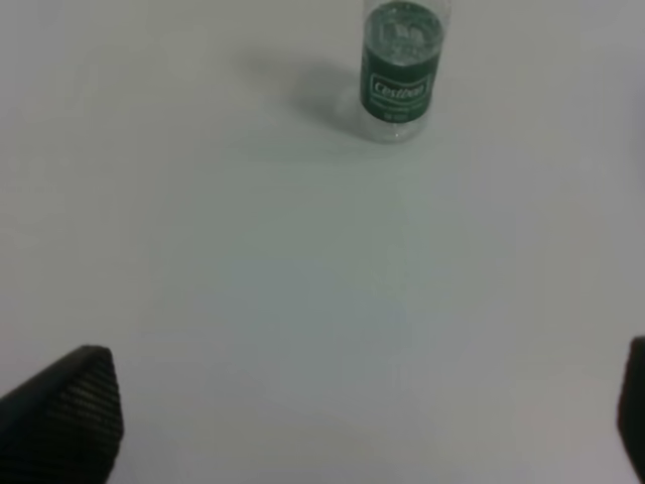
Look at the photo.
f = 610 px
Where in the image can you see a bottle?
404,71
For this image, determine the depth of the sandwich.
The camera can't see the sandwich from here.
